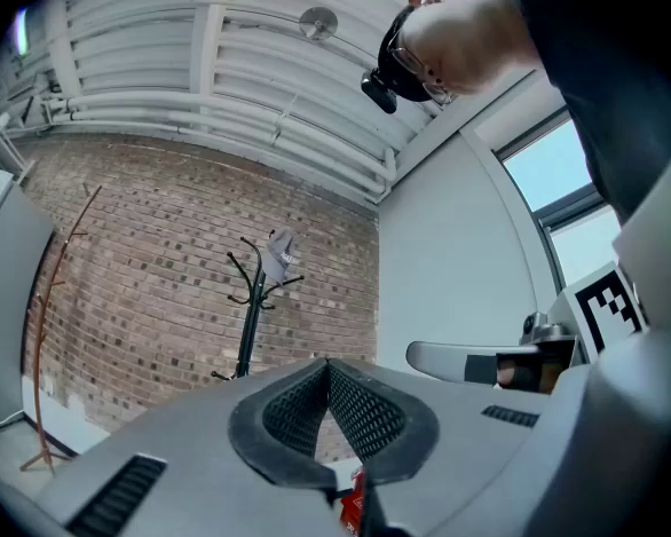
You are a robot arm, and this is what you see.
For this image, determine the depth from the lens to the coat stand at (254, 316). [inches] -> 27.0 inches
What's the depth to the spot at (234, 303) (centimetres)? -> 89.5 centimetres
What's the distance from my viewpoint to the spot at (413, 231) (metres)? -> 1.352 metres
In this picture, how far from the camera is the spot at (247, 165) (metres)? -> 1.236 metres
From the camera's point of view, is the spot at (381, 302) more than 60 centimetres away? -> yes
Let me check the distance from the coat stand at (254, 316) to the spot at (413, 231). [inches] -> 51.2 inches
